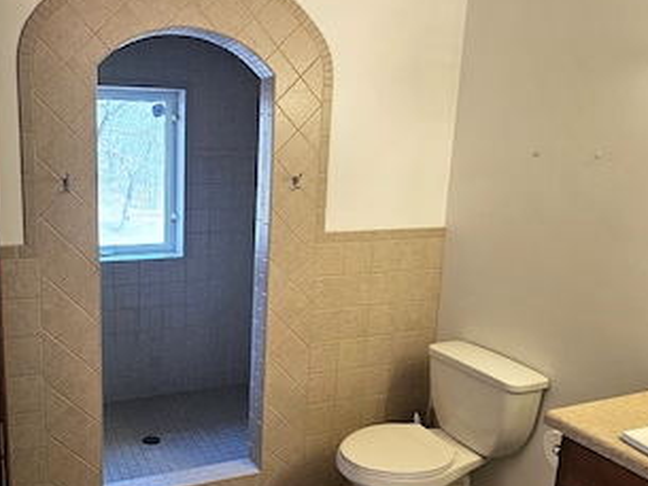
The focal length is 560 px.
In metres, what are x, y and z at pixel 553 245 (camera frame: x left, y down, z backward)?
(-0.81, 0.01, -2.39)

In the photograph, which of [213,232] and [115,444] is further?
[213,232]

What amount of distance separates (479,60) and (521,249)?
831mm

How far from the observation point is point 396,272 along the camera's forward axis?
2.74 metres

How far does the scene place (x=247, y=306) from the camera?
12.1 feet

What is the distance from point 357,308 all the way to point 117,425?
5.09 feet

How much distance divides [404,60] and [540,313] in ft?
3.85

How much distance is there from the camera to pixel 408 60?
2.60 metres

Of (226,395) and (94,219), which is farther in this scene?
(226,395)

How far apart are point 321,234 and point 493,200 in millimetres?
728

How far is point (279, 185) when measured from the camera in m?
2.34

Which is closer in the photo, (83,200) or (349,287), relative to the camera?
(83,200)

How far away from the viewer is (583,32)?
2269mm

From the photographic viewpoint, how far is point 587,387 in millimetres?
2321

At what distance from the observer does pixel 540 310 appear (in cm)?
245

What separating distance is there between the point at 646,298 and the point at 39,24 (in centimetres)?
222

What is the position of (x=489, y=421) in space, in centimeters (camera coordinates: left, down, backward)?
(-60, 70, -244)

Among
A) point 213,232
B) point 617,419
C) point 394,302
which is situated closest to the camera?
point 617,419

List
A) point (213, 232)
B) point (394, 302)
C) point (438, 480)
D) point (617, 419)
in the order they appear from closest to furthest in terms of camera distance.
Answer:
point (617, 419) → point (438, 480) → point (394, 302) → point (213, 232)

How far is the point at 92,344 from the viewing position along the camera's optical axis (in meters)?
1.99

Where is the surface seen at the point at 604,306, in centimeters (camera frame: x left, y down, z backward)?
(-92, 22, -226)

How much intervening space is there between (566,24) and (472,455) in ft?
5.51

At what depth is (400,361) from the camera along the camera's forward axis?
283 centimetres
